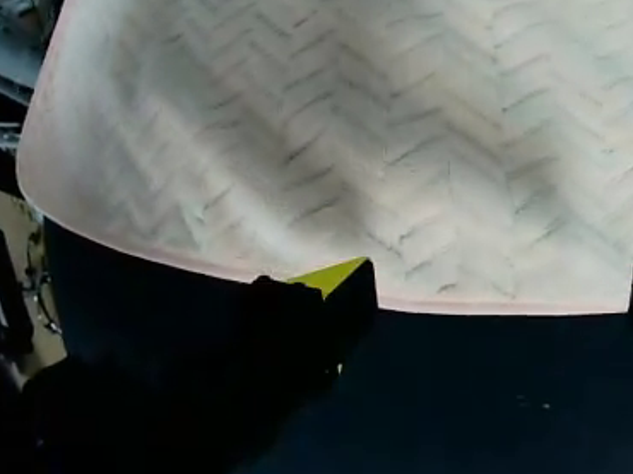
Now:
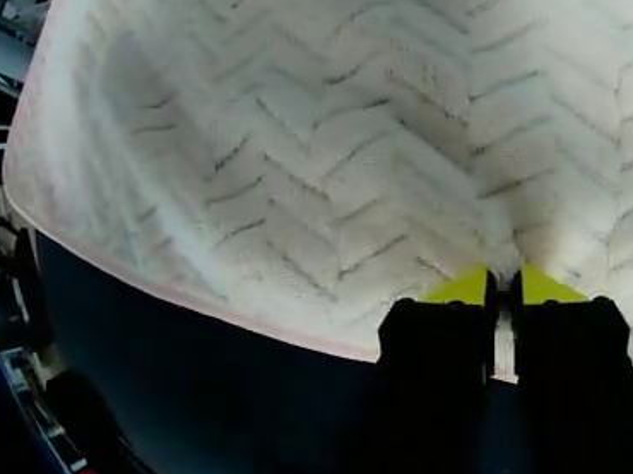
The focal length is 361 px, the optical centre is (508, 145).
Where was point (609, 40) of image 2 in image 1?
[595, 66]
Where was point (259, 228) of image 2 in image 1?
[330, 204]
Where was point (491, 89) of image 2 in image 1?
[514, 100]
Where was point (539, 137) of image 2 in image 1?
[547, 134]
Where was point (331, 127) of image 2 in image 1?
[394, 124]
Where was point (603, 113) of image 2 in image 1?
[589, 118]
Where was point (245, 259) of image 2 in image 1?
[316, 230]
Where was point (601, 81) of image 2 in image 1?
[588, 96]
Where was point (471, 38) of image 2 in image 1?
[498, 62]
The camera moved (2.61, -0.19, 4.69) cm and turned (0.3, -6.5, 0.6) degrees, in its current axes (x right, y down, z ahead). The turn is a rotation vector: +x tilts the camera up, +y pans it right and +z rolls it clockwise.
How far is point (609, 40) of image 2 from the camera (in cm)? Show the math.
In image 1: (595, 66)
Lens distortion: too large to triangulate
Depth ~ 12.1 cm
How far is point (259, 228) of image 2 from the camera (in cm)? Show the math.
In image 1: (330, 204)
Lens distortion: too large to triangulate
Depth ~ 10.0 cm
